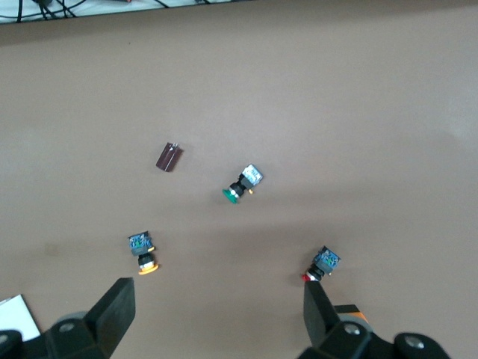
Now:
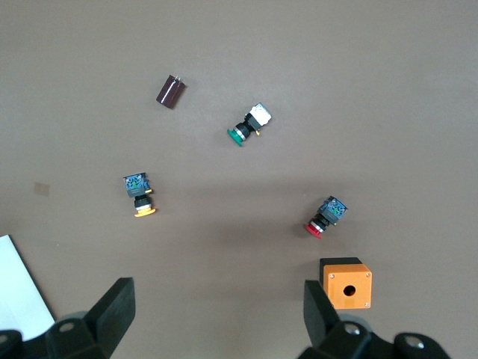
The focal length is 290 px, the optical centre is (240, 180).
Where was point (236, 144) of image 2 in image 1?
[231, 202]
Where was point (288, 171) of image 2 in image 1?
[282, 225]
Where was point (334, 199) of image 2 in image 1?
[327, 250]
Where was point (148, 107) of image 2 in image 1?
[148, 171]
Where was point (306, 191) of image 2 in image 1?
[300, 242]
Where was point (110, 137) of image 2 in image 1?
[114, 200]
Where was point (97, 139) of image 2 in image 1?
[102, 202]
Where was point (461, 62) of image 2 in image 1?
[437, 117]
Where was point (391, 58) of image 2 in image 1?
[372, 116]
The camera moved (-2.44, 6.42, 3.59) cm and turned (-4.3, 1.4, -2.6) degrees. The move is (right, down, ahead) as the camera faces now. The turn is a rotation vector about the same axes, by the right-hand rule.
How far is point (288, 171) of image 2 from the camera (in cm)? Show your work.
Same point in image 1: (282, 225)
Lens distortion: small
Corrected for the turn = (282, 225) rotated by (4.3, -1.4, 2.6) degrees = (273, 204)
Parallax in y = 204 − 171 = 33 px
Pixels from centre = 204 − 180 = 24 px
Depth = (focal length × move down − pixels from centre × move ahead) ÷ parallax = (290 × 6.42 − 24 × 3.59) ÷ 33 = (1861.8 − 86.16) ÷ 33 = 1775.64 ÷ 33 = 53.8 cm
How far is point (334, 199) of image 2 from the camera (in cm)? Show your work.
Same point in image 1: (327, 250)
Lens distortion: small
Corrected for the turn = (327, 250) rotated by (4.3, -1.4, 2.6) degrees = (315, 231)
Parallax in y = 231 − 199 = 32 px
Pixels from centre = 231 − 180 = 51 px
Depth = (focal length × move down − pixels from centre × move ahead) ÷ parallax = (290 × 6.42 − 51 × 3.59) ÷ 32 = (1861.8 − 183.09) ÷ 32 = 1678.71 ÷ 32 = 52.5 cm
